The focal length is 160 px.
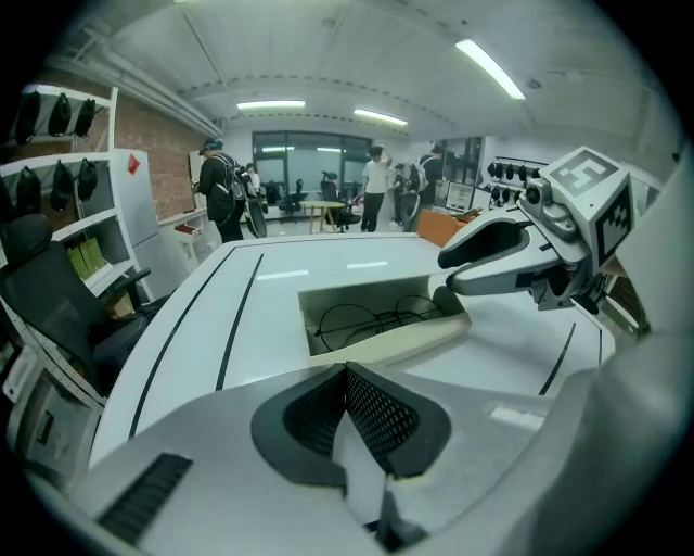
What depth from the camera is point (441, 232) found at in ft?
1.284

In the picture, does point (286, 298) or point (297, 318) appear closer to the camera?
point (297, 318)

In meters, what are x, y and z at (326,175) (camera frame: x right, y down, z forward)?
(-0.309, -1.672, 2.370)

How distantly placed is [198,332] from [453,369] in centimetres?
24.7

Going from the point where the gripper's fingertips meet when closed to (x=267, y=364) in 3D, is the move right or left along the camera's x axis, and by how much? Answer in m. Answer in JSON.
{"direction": "left", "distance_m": 0.072}

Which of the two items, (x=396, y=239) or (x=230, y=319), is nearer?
(x=230, y=319)

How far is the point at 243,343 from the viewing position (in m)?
0.131

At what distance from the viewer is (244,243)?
35.4 centimetres

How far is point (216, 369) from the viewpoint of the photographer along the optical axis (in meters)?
0.104

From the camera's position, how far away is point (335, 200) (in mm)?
2622

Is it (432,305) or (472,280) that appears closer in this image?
(472,280)

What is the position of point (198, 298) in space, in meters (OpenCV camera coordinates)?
(-0.197, 0.025, 0.176)

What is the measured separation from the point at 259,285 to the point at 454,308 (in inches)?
9.64

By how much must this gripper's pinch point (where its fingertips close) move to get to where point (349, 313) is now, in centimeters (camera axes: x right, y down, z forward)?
(-0.5, -2.1, 4.5)

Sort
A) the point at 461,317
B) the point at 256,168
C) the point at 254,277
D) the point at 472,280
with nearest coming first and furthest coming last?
the point at 472,280, the point at 461,317, the point at 254,277, the point at 256,168

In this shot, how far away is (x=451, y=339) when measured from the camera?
0.482 feet

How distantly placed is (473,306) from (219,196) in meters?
1.938

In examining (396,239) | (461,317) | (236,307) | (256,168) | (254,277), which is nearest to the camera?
(461,317)

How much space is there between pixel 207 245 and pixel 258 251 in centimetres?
287.7

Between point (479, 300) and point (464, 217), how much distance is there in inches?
12.56

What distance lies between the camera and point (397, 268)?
0.277 m

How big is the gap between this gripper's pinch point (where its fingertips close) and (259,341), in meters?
0.091

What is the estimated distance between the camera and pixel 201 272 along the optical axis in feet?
0.764

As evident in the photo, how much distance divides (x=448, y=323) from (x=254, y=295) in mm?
219

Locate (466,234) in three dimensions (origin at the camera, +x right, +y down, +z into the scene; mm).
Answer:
(143, -54, 166)

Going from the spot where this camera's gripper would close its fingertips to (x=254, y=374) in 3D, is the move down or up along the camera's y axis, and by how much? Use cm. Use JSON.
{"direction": "down", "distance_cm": 2.1}

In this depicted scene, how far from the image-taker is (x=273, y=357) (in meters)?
0.123
